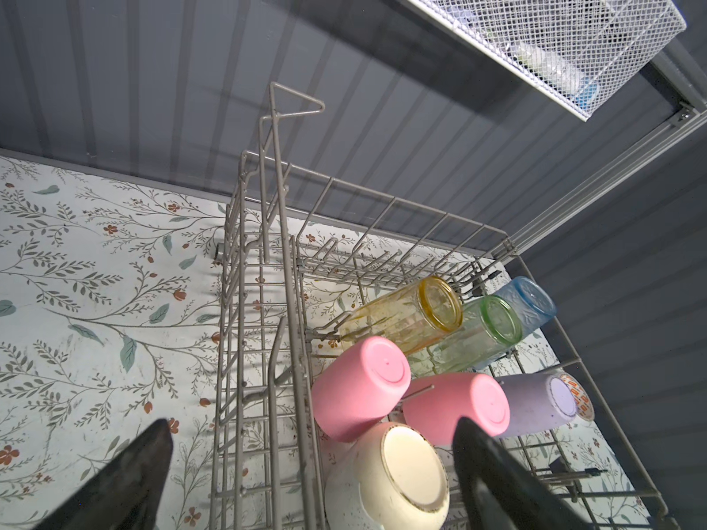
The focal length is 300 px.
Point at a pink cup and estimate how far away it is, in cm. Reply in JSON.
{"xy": [360, 387], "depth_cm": 28.6}
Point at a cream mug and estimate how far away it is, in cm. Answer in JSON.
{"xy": [386, 482], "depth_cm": 24.5}
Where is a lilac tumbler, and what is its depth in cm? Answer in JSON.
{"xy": [542, 405], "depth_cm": 37.5}
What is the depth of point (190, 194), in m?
0.494
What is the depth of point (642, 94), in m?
0.534
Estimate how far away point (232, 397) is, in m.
0.341
